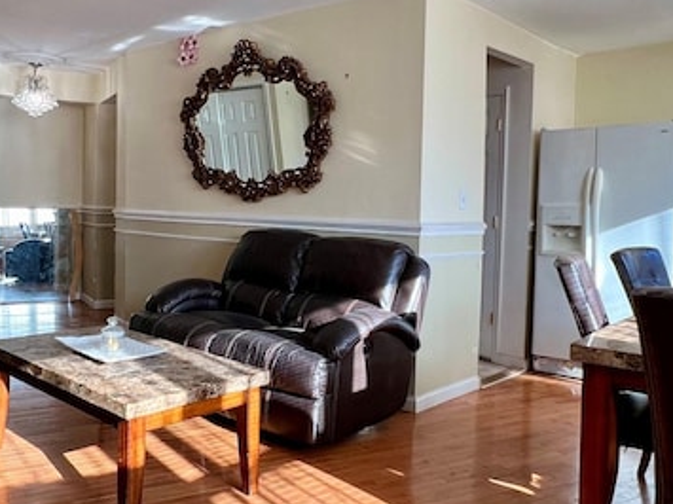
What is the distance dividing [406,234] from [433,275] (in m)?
0.32

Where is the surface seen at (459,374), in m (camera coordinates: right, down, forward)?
(0.76, 0.76, 4.59)

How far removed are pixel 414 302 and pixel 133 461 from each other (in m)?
1.87

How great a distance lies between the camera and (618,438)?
94.1 inches

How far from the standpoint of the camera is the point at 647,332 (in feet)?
6.06

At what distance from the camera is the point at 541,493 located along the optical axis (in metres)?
3.01

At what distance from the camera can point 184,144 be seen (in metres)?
5.42

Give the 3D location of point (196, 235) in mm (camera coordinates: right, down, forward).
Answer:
(-1061, -120, 5421)

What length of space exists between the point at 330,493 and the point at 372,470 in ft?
1.10

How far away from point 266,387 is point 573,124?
3610mm

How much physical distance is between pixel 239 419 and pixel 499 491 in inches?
43.6

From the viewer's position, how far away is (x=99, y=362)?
2851mm

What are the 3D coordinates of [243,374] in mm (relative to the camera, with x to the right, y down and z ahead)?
(-353, 462, 2714)

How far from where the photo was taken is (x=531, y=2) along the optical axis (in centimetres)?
443

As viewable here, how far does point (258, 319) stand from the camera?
410cm

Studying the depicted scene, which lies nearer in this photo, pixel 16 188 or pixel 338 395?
pixel 338 395

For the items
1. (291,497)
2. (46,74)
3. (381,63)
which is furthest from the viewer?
(46,74)

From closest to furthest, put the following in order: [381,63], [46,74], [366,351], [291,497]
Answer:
[291,497] < [366,351] < [381,63] < [46,74]

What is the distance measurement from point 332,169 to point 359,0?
1.00m

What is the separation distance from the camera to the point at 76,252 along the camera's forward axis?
26.3 feet

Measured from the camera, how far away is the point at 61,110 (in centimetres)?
794

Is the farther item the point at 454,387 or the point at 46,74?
the point at 46,74
